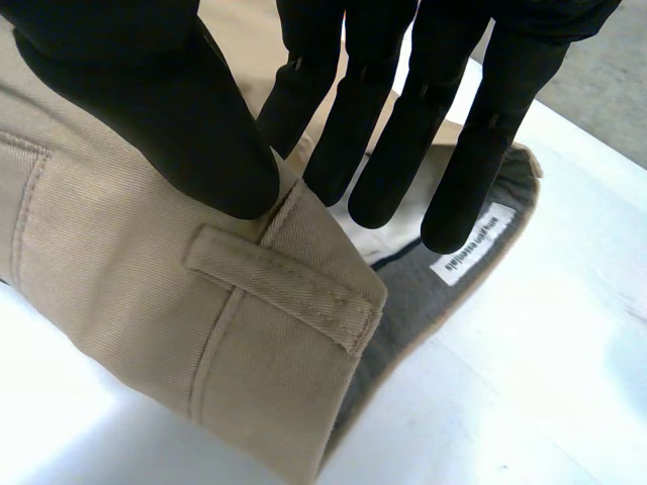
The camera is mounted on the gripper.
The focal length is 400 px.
what is distance of point [628, 265] to the camera
In inches, please. Roughly is fine. Answer in a sentence. Answer: It's roughly 13 inches from the lens.
How far is point [582, 52] beyond point [608, 303] as seen from the camera in inches? Roughly is fine. Tell me briefly. Answer: Roughly 10 inches.
Please give distance of point [582, 52] from point [592, 251]. In inches, please. Roughly is fine. Answer in a sentence. Answer: The distance is about 15 inches.
Which one is more distant from the lens: point [555, 349] or point [626, 107]? Tell me briefly. Answer: Probably point [626, 107].
